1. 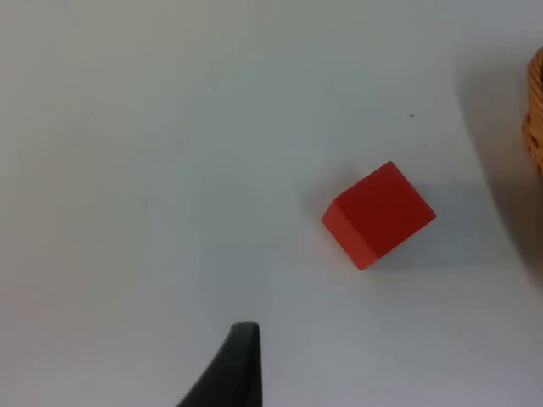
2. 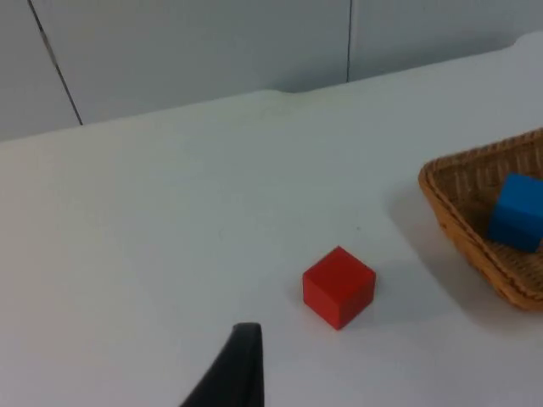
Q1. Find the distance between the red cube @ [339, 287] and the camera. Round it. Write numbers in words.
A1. forty-six centimetres

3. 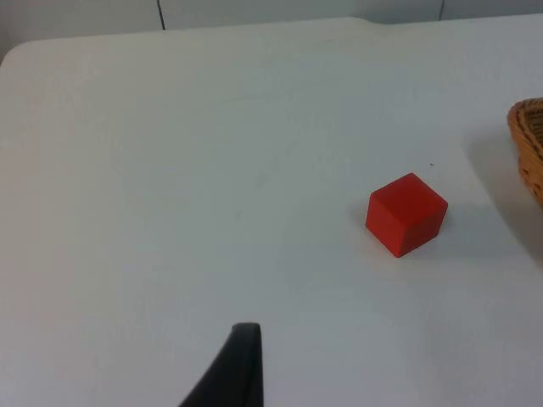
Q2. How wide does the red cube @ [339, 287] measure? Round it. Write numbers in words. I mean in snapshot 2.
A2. six centimetres

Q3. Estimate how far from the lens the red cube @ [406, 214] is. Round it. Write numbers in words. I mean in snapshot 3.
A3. forty-five centimetres

